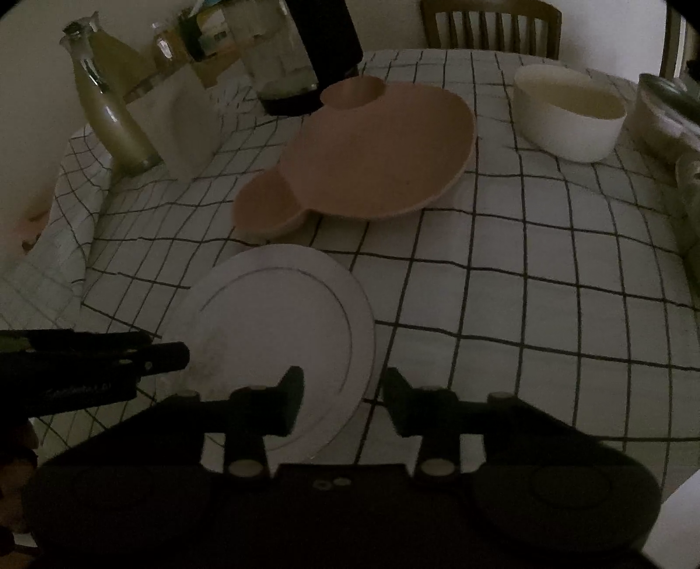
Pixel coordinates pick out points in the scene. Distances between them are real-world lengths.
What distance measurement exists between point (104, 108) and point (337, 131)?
34.8cm

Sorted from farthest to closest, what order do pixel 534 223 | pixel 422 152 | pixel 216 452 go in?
pixel 422 152 → pixel 534 223 → pixel 216 452

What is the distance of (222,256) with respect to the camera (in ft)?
0.83

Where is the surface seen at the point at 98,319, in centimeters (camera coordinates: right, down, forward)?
(-25.4, 2.2, 26.7)

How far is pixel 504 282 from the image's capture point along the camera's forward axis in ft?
0.60

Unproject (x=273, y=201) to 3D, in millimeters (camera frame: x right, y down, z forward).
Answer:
(-55, -75, 242)

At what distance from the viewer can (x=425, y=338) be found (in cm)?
18.0

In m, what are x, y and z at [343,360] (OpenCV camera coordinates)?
(0.000, 0.036, 0.184)

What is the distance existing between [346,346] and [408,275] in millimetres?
60

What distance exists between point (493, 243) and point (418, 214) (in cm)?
5.7

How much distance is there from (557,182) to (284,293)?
23.0 cm

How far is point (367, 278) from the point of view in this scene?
0.689 ft

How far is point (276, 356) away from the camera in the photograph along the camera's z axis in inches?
7.76

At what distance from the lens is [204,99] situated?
30.8cm

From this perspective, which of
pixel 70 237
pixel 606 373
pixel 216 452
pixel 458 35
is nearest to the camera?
pixel 606 373

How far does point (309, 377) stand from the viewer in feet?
0.60

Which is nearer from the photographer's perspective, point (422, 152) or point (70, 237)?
point (422, 152)

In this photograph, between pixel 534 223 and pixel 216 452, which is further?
pixel 534 223

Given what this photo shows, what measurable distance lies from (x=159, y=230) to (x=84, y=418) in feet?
0.69

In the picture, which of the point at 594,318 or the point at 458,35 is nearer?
the point at 594,318

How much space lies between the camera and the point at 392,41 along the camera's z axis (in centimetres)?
84.6

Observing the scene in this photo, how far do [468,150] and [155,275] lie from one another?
0.949 ft

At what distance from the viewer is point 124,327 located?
25.0cm
